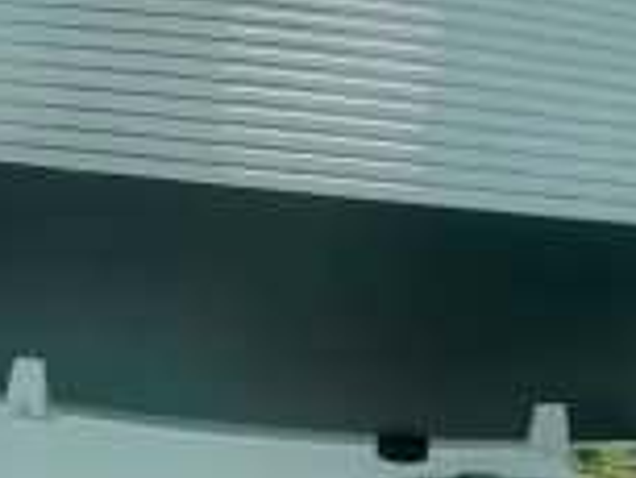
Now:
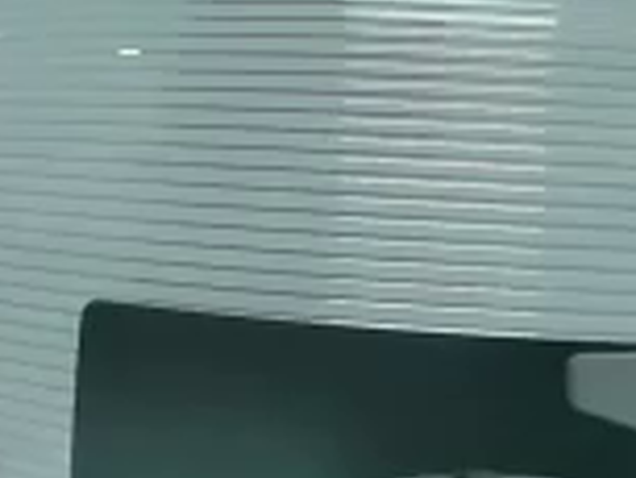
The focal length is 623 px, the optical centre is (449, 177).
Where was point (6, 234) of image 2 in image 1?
out of view
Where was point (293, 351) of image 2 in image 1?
[166, 242]
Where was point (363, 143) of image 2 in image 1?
[247, 39]
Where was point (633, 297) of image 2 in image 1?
[504, 203]
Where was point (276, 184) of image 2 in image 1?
[155, 76]
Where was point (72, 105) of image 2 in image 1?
out of view
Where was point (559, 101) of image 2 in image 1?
[444, 11]
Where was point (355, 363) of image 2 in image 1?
[228, 255]
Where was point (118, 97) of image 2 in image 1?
out of view
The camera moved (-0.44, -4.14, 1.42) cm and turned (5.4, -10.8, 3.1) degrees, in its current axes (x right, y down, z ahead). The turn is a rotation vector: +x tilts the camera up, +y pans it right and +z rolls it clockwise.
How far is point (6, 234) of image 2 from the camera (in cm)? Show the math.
Same point in image 1: out of view, so can't triangulate
Estimated depth: about 67.0 cm
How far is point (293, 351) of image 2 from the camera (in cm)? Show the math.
Same point in image 1: (166, 242)
Lens distortion: too large to triangulate
Estimated depth: about 60.0 cm
